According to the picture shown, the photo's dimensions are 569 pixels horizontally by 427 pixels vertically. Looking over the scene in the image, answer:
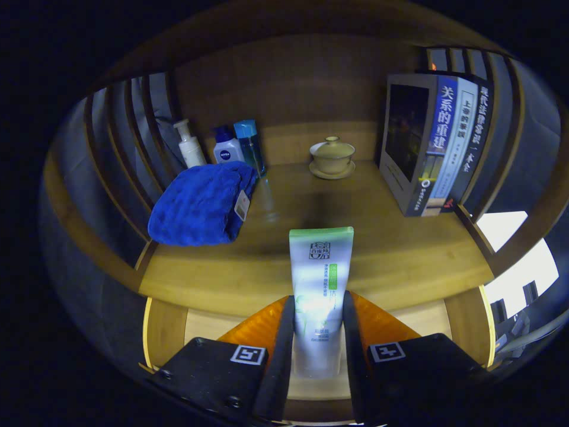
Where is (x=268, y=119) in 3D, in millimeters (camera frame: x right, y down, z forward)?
(-42, -222, 359)

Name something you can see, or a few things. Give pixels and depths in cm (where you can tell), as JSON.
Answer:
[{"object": "open drawer", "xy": [162, 333]}, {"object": "countertop", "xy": [408, 255], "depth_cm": 20.3}, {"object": "tube", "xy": [320, 284], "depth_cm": 12.6}]

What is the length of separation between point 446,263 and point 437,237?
5.1cm

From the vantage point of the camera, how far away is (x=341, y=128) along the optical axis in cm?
36.0

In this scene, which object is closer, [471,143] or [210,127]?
[471,143]

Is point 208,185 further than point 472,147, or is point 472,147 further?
point 208,185

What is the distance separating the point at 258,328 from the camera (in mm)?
90

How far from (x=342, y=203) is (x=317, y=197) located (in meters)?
0.05

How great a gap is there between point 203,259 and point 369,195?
0.957 ft

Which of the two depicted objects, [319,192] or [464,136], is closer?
[464,136]

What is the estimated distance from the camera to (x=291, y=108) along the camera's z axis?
1.107ft

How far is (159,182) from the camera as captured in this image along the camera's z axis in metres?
0.31

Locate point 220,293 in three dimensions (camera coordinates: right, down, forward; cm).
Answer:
(-8.3, 11.0, 21.1)

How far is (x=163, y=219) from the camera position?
0.27 m

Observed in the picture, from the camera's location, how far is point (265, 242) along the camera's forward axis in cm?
26.6

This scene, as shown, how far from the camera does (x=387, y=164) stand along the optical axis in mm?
312

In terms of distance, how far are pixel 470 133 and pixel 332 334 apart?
0.962 feet

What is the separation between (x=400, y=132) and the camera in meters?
0.24
